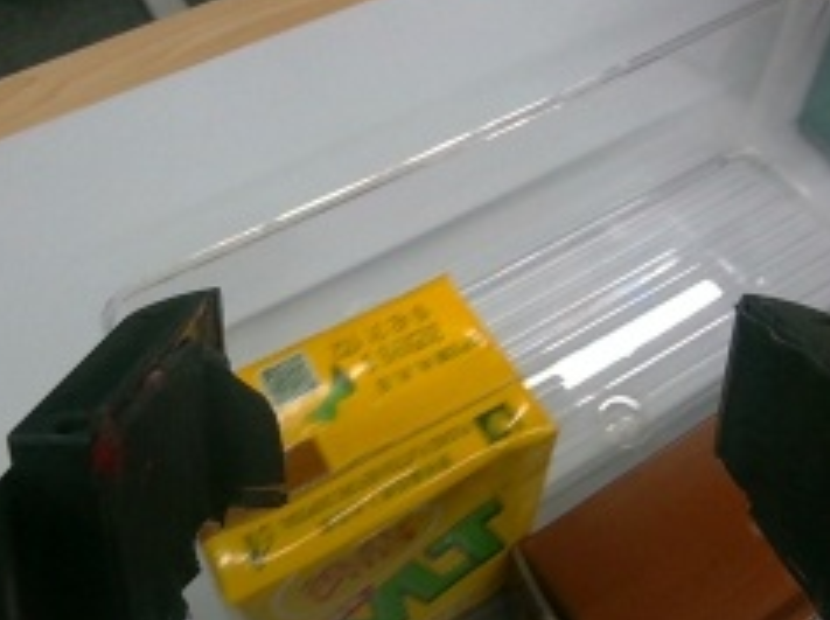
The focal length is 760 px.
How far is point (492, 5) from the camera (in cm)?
39.2
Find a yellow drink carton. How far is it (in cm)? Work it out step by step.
Pixel: (351, 569)
Edges: (214, 569), (529, 393)
Span in the image = √((529 − 214)² + (569 − 393)²) = 361 px
True span ≈ 6.1 cm
Depth = focal length × true span ÷ span in the image = 760 × 6.1 ÷ 361 = 12.8 cm
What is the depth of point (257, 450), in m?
0.09
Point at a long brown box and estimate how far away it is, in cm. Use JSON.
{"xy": [670, 590], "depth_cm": 16.7}
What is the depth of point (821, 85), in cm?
31.7
